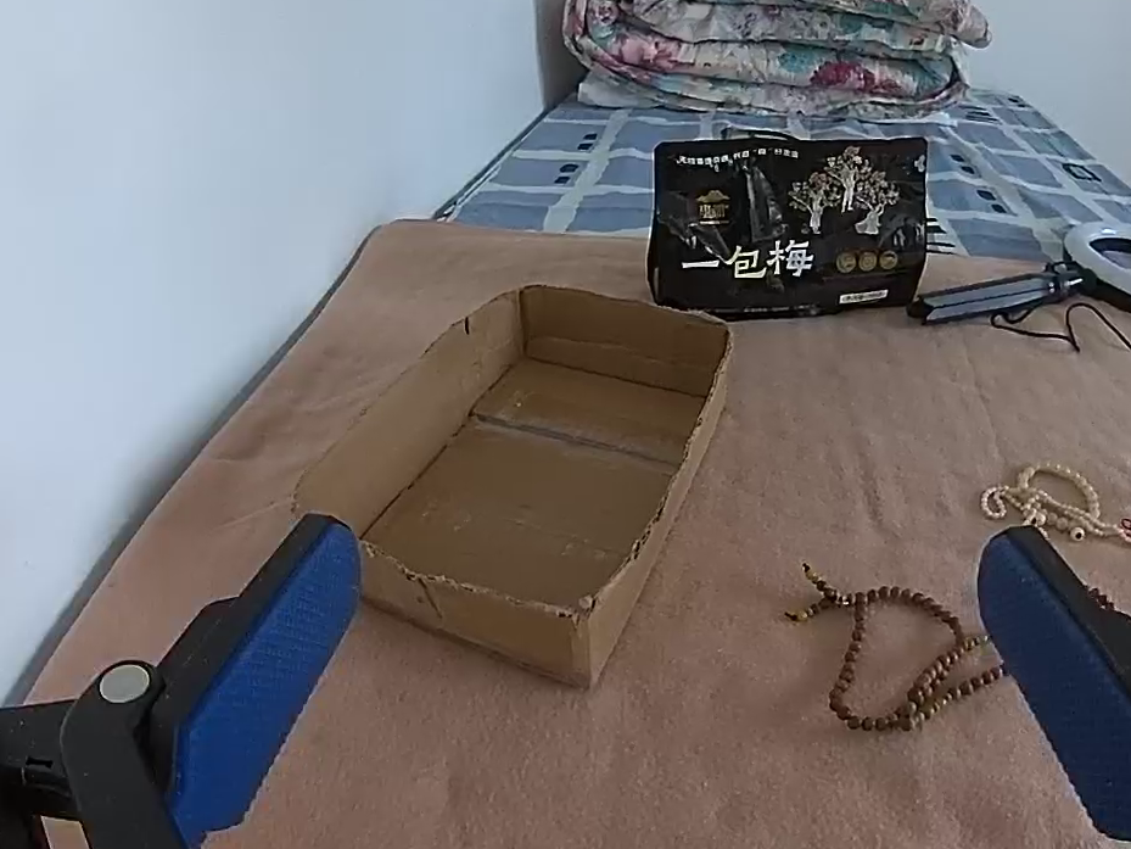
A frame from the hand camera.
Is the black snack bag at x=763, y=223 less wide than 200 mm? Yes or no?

Yes

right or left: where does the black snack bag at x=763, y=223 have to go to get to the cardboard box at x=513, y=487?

left

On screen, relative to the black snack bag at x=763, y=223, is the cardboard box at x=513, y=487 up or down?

down

